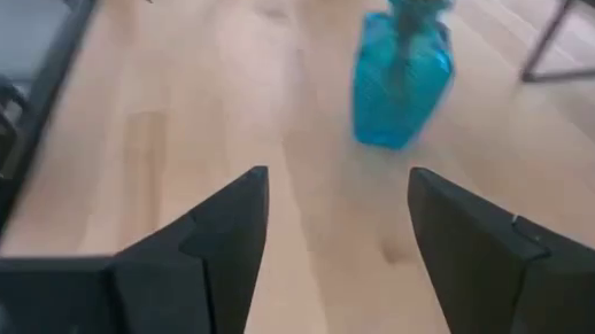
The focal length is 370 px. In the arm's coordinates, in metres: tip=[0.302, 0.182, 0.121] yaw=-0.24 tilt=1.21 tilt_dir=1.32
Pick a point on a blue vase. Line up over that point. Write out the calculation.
Blue vase: at (400, 67)
Going straight down, the gripper lands: below the image
Offset right in the image ≈ 0.055 m
Offset up in the image ≈ 0.149 m
Image right, in the arm's axes = (cos(yaw), sin(yaw)) = (cos(-0.24), sin(-0.24)) = (0.971, -0.238)
Image up, in the arm's axes = (-sin(yaw), cos(yaw)) = (0.238, 0.971)
Move = offset right · image right + offset up · image up = 0.055 · (0.971, -0.238) + 0.149 · (0.238, 0.971) = (0.089, 0.132) m
Goal = tip + move = (0.302, 0.182) + (0.089, 0.132) = (0.391, 0.314) m
Length of the move = √(0.089² + 0.132²) = 0.159 m
Already lined up (within 0.02 m)? 0.159 ≥ 0.02, so no
